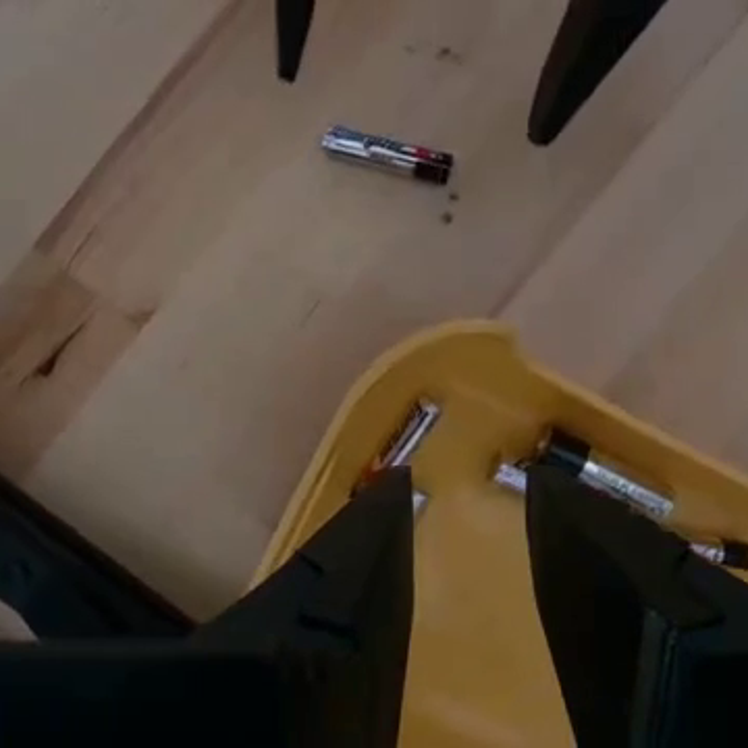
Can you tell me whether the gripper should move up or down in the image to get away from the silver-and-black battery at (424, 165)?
Down

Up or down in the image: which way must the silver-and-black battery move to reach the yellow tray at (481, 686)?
Down

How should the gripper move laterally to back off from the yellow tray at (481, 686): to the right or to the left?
Left

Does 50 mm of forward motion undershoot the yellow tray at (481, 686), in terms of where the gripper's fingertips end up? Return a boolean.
True

